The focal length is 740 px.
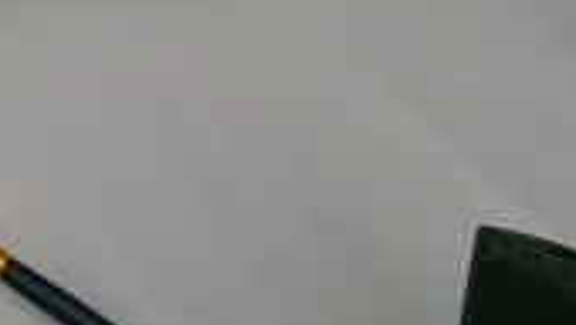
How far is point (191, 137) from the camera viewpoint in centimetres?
24.0

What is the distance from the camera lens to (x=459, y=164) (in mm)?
241

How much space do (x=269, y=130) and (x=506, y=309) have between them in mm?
156

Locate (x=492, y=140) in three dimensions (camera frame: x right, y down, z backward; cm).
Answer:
(6.1, -0.6, -24.9)

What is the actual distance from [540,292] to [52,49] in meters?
0.22

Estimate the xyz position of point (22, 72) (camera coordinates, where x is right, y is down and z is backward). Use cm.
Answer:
(-9.5, -3.3, -25.5)

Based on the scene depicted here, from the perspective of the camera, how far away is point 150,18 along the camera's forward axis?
27.8 cm

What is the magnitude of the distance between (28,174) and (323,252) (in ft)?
0.31

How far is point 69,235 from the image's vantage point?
0.21m

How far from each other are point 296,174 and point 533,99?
8.3 centimetres

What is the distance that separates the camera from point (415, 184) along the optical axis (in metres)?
0.23

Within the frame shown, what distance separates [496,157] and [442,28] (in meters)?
0.06

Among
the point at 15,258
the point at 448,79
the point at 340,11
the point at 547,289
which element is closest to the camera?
the point at 547,289

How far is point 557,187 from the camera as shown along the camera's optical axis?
238 millimetres

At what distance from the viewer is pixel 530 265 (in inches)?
3.62

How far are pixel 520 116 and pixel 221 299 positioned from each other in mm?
116

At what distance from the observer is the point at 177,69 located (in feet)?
0.86

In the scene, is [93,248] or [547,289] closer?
[547,289]

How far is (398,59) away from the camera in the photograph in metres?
0.27

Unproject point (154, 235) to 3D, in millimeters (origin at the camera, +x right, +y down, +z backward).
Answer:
(-39, 21, -214)

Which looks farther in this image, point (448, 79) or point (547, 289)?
point (448, 79)

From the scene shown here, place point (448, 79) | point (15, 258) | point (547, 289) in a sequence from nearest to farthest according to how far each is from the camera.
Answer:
1. point (547, 289)
2. point (15, 258)
3. point (448, 79)

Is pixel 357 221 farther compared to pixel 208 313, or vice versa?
pixel 357 221
